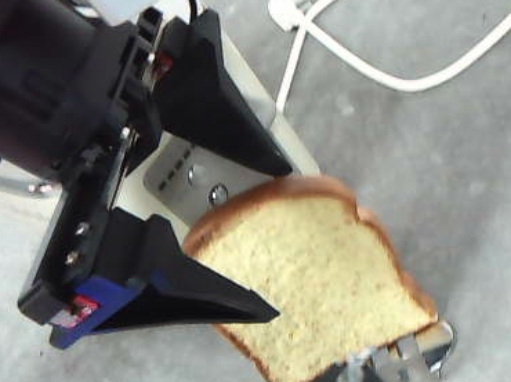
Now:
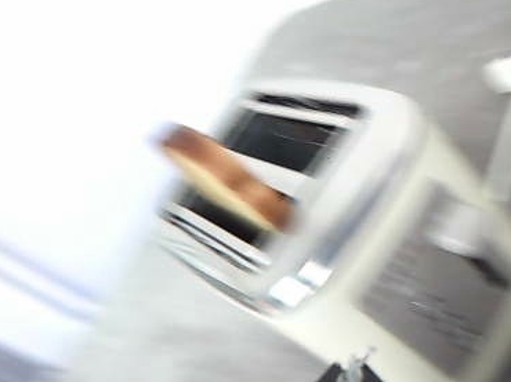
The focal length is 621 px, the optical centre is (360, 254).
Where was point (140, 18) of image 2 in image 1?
out of view
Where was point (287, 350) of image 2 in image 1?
hidden
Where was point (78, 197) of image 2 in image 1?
out of view
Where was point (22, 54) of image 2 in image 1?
out of view
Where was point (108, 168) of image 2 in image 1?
out of view
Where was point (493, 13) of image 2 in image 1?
out of view
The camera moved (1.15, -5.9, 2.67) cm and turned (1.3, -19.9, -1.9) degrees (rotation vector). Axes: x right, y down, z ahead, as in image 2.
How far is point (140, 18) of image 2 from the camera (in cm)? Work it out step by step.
Match in image 1: out of view, so can't triangulate
Estimated depth ≈ 100.7 cm
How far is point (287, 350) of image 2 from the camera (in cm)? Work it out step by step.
Match in image 1: hidden, so can't triangulate
Estimated depth ≈ 58.4 cm
